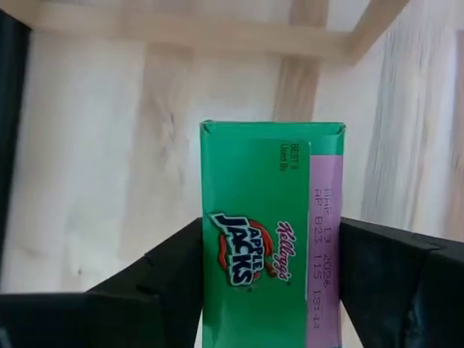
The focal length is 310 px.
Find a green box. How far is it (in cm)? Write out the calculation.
Location: (274, 232)
Edges: (203, 234), (337, 234)
Size in pixels = 337 - 203 = 134 px
Actual size ≈ 3.8 cm
Distance = focal length × actual size / size in pixels = 310 × 3.8 / 134 = 8.8 cm
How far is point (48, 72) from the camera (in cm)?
26.1
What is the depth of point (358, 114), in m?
0.236
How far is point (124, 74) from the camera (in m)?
0.255
